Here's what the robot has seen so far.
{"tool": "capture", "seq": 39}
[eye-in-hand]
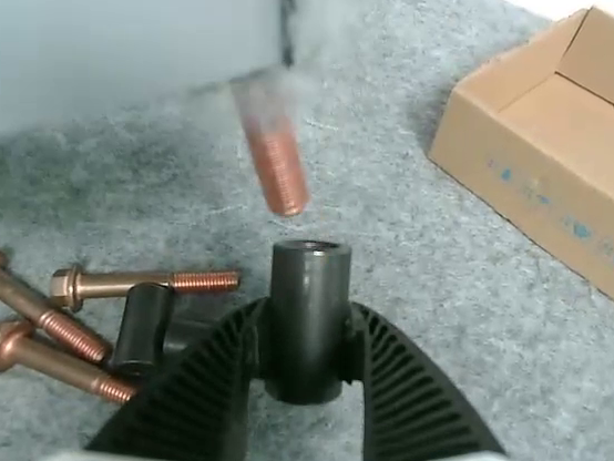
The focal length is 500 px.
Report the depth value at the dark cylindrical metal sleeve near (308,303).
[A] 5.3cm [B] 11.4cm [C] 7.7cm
[B]
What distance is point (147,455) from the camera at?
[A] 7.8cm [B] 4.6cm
[A]
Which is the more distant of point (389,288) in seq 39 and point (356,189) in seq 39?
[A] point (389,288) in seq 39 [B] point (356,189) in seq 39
[B]
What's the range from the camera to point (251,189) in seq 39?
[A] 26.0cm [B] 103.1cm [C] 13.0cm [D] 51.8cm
[A]
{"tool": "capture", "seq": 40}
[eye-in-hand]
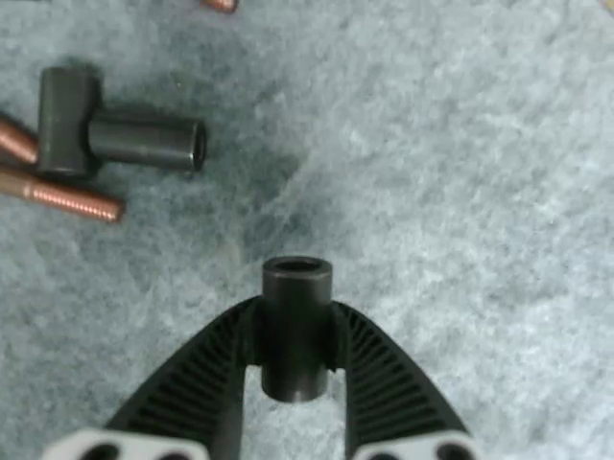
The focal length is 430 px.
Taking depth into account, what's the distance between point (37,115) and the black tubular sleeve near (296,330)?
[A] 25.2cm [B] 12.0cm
[B]
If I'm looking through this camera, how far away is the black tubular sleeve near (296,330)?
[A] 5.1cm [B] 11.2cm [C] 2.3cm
[B]
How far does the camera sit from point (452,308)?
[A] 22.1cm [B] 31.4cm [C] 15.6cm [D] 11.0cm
[C]
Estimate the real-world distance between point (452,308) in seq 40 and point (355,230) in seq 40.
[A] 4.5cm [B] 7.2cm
[A]
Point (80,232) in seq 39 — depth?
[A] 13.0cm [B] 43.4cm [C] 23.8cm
[C]
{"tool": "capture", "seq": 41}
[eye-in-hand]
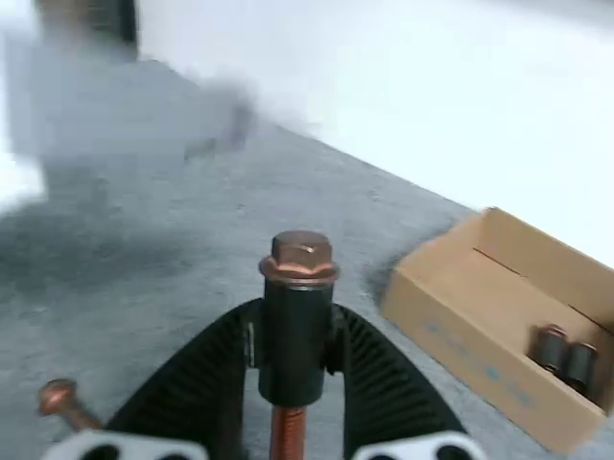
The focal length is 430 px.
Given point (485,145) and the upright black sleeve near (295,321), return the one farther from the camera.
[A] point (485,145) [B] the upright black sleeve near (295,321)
[A]
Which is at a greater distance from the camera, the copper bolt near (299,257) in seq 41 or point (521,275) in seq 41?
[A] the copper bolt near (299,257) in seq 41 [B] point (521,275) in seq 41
[B]
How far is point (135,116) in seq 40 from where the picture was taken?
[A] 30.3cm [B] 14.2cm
[B]
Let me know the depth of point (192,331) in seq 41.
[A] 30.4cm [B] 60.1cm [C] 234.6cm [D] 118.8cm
[A]
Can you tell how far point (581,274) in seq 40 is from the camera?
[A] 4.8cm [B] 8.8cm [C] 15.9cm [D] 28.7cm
[C]
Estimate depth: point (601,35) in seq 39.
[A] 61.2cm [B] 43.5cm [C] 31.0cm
[C]
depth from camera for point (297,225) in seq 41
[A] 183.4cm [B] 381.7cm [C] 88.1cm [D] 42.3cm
[D]
